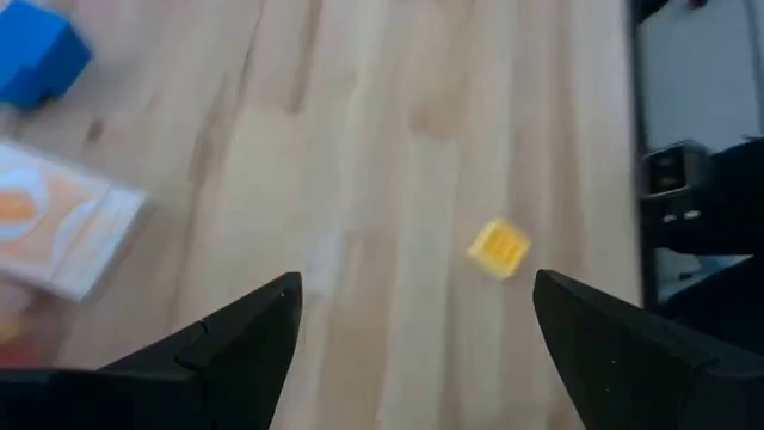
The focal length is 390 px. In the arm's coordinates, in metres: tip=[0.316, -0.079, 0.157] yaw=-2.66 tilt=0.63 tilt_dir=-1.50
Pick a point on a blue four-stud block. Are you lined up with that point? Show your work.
Blue four-stud block: at (43, 49)
Where the gripper would land if it went straight down: (332, 298)
Gap right in the image ≈ -0.180 m
Gap up in the image ≈ 0.140 m
Image right, in the arm's axes = (cos(yaw), sin(yaw)) = (cos(-2.66), sin(-2.66)) = (-0.886, -0.463)
Image up, in the arm's axes = (-sin(yaw), cos(yaw)) = (0.463, -0.886)
Move = gap right × image right + gap up × image up = -0.180 × (-0.886, -0.463) + 0.140 × (0.463, -0.886) = (0.224, -0.041) m
Goal = tip + move = (0.316, -0.079) + (0.224, -0.041) = (0.540, -0.120) m
Distance to move = √(0.224² + (-0.041)²) = 0.228 m
Lined up (within 0.02 m)? 0.228 ≥ 0.02, so no
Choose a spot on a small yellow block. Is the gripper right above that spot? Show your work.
Small yellow block: at (499, 246)
Where the gripper would land if it went straight down: (332, 298)
Gap right in the image ≈ 0.123 m
Gap up in the image ≈ 0.038 m
Image right, in the arm's axes = (cos(yaw), sin(yaw)) = (cos(-2.66), sin(-2.66)) = (-0.886, -0.463)
Image up, in the arm's axes = (-sin(yaw), cos(yaw)) = (0.463, -0.886)
Move = gap right × image right + gap up × image up = 0.123 × (-0.886, -0.463) + 0.038 × (0.463, -0.886) = (-0.091, -0.091) m
Goal = tip + move = (0.316, -0.079) + (-0.091, -0.091) = (0.225, -0.170) m
Distance to move = √((-0.091)² + (-0.091)²) = 0.129 m
Lined up (within 0.02 m)? 0.129 ≥ 0.02, so no
